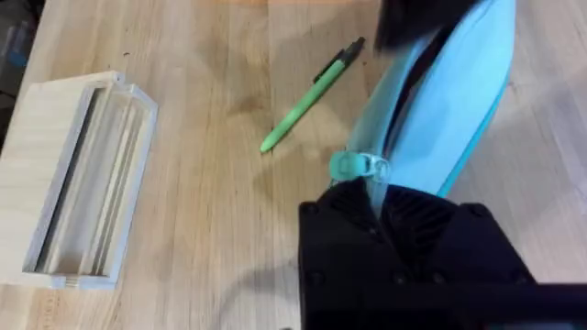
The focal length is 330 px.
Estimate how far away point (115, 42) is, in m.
0.411
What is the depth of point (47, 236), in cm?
26.7
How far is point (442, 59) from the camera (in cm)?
18.8
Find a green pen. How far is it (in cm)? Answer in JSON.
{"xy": [347, 54], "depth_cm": 31.8}
